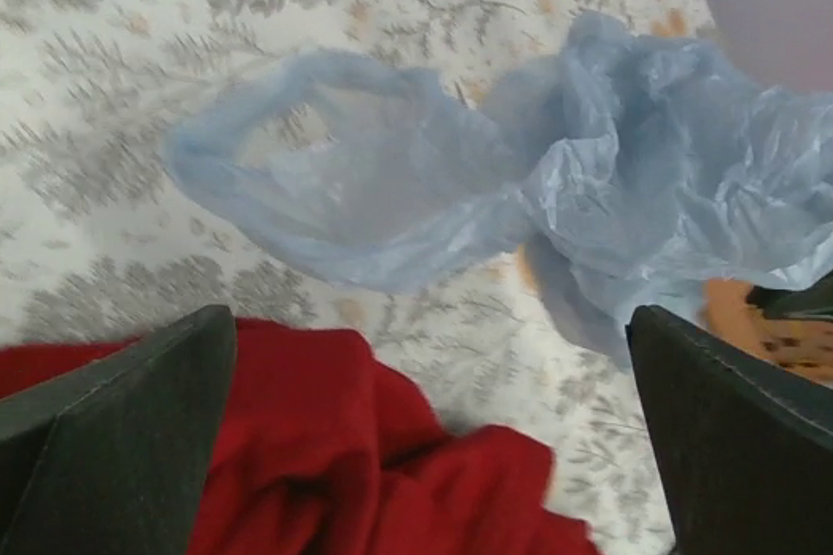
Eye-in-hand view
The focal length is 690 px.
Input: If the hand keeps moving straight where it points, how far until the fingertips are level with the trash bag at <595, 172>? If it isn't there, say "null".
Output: About 71 millimetres along the axis.
